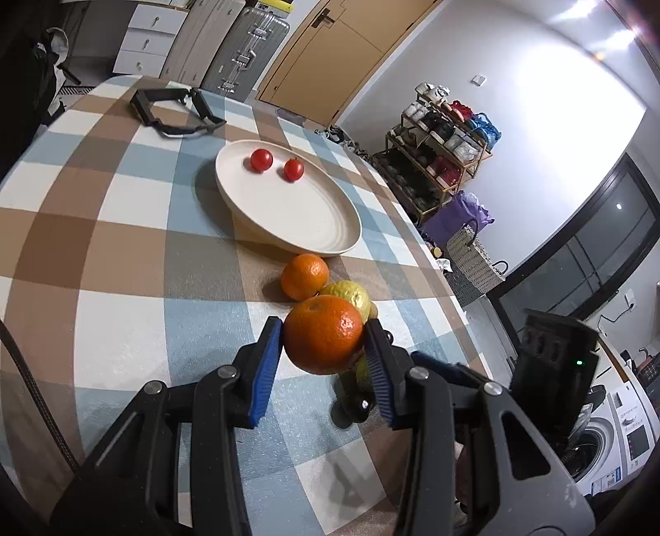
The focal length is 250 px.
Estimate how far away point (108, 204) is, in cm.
17.7
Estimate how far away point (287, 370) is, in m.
0.20
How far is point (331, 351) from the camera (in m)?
0.10
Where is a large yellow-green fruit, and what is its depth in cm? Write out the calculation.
Pixel: (349, 291)
Edge pixels: (331, 283), (370, 309)
Span in the image = √((370 - 331)² + (309 - 283)²) = 47 px
Real span ≈ 4.4 cm
Distance = focal length · real span / span in the image = 250 · 4.4 / 47 = 23.4 cm
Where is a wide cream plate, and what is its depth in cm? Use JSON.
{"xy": [308, 215], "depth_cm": 36.2}
